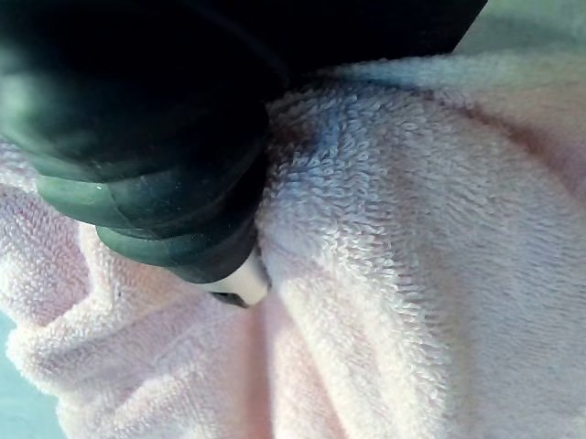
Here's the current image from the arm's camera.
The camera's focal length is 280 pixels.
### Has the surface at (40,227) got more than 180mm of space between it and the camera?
Nope

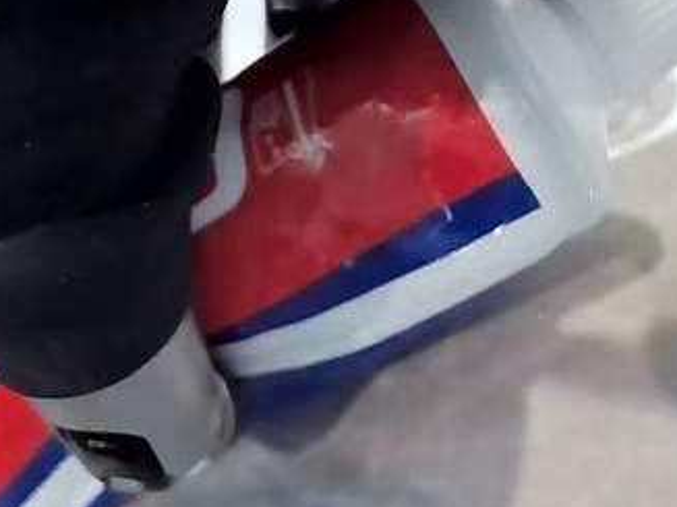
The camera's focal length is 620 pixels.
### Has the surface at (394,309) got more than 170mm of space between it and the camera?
Nope

